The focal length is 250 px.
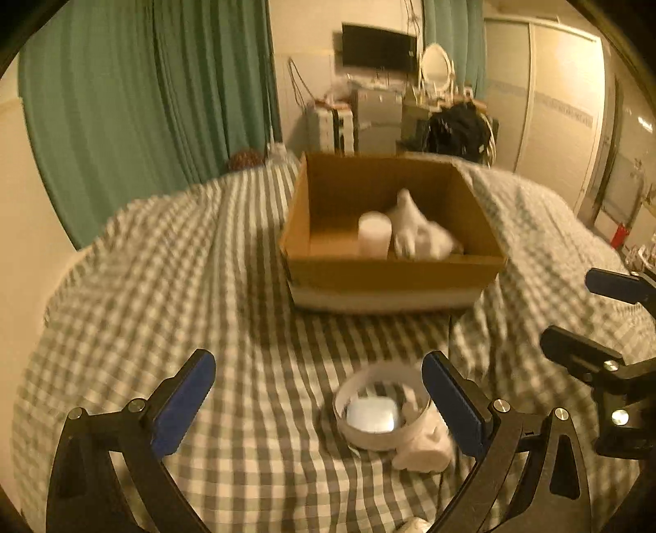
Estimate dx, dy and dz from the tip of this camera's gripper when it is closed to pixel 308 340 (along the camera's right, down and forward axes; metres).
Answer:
(-0.010, 0.030, 0.140)

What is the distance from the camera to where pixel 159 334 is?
7.85 inches

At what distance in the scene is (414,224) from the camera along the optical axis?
1.006 feet

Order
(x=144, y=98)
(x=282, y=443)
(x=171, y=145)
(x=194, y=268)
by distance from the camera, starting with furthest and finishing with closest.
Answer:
(x=171, y=145), (x=144, y=98), (x=194, y=268), (x=282, y=443)

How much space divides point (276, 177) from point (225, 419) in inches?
17.67

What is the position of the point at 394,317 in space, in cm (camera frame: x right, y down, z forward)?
(9.1, 4.3, 28.9)

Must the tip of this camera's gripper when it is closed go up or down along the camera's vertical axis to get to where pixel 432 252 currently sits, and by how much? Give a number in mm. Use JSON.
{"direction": "up", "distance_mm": 67}

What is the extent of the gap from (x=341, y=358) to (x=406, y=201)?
0.737 ft

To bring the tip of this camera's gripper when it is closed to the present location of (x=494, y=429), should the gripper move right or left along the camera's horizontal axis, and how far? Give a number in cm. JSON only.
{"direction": "right", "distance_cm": 5.6}

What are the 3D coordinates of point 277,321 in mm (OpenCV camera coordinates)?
(-46, 45, 280)

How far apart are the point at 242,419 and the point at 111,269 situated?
8.51 inches

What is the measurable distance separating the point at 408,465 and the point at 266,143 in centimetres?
236.1

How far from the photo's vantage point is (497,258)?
0.21m

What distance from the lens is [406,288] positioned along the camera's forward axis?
0.23 metres

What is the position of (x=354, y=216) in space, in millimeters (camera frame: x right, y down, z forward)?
(57, -102, 389)

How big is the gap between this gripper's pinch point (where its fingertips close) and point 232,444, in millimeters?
109

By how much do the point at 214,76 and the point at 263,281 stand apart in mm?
2176

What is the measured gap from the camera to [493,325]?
0.24 m

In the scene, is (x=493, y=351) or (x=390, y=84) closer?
(x=493, y=351)

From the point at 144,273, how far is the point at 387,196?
13.42 inches

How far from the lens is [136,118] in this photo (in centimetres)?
94.9

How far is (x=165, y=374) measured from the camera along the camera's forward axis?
0.18m

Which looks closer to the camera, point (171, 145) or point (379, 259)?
point (379, 259)

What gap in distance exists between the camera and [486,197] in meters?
0.38

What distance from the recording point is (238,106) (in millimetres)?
1730

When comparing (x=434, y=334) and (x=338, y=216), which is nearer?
(x=434, y=334)

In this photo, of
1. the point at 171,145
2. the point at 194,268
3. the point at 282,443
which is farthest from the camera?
the point at 171,145
